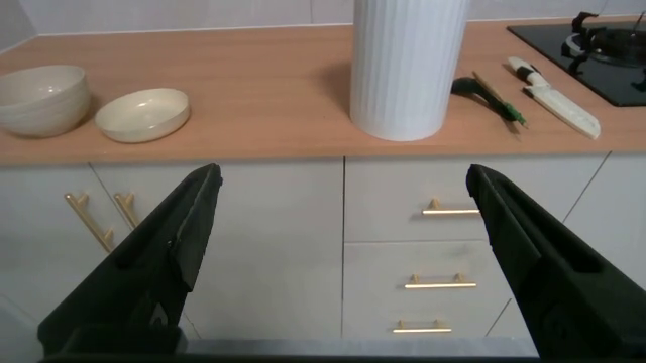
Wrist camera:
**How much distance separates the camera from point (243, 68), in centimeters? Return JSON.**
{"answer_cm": 66.6}

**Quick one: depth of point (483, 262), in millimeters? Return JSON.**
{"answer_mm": 665}

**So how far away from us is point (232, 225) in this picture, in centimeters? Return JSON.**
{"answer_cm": 59.7}

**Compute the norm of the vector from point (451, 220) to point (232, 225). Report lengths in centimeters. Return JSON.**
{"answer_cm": 39.3}

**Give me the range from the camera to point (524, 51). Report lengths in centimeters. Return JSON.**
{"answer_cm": 68.9}

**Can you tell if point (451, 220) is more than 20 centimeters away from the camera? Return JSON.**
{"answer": true}

